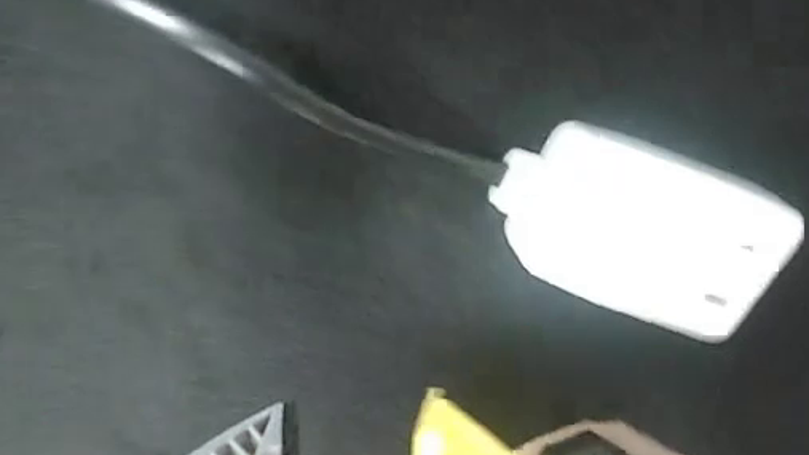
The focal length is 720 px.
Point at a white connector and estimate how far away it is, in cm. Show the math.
Pixel: (640, 230)
Endpoints: (611, 307), (669, 154)
Apparent size = sqrt((669 - 611)**2 + (307 - 154)**2) = 164 px
Actual size ~ 3.7 cm
Distance = focal length * actual size / apparent size = 720 * 3.7 / 164 = 16.2 cm
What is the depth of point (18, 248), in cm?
16.7
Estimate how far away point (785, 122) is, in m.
0.157
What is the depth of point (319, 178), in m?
0.160
